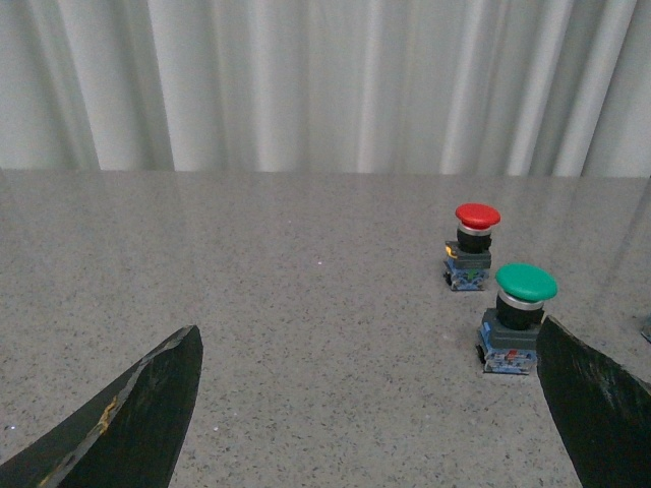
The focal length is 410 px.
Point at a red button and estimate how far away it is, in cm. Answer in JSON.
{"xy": [475, 216], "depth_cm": 35.1}
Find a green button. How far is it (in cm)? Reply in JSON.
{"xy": [525, 282], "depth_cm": 26.3}
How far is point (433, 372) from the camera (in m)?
0.294
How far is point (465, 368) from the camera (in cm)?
29.8
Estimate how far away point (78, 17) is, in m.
0.565
